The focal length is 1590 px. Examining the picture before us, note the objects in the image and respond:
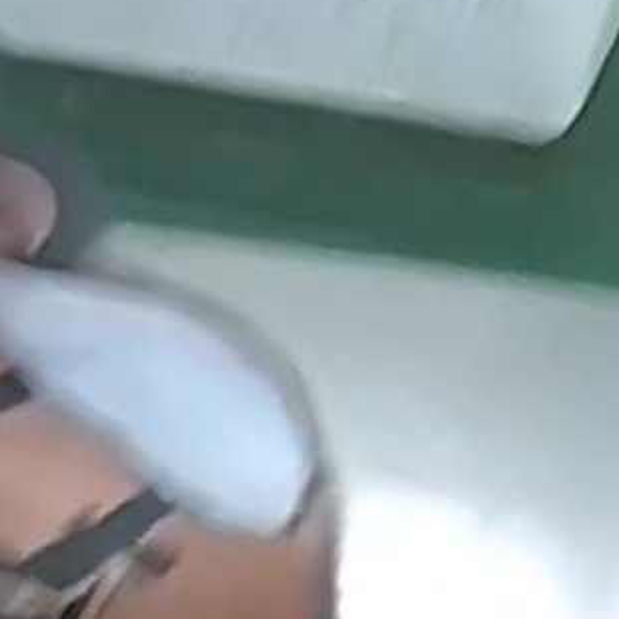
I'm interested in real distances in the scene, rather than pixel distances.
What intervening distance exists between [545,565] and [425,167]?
241 mm

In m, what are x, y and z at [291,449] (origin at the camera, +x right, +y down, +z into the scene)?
(-0.006, 0.048, 0.550)

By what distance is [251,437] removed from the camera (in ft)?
1.80

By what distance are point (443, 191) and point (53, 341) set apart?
0.719 feet

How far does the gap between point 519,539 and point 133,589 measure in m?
0.14

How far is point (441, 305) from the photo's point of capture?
0.61 metres

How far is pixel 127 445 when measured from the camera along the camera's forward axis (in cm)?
53.0

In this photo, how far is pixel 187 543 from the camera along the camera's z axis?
48.5cm

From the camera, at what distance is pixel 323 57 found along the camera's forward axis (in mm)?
799

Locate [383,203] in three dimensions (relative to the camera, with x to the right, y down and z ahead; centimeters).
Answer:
(3.2, -4.6, 68.0)

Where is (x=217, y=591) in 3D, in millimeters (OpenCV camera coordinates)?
(-27, 84, 477)

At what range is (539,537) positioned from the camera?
1.761 feet

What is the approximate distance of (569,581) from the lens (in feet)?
1.73

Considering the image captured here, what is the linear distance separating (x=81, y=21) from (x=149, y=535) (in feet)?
1.25

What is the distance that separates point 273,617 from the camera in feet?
1.57

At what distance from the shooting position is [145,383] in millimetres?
551

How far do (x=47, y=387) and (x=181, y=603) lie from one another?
103mm
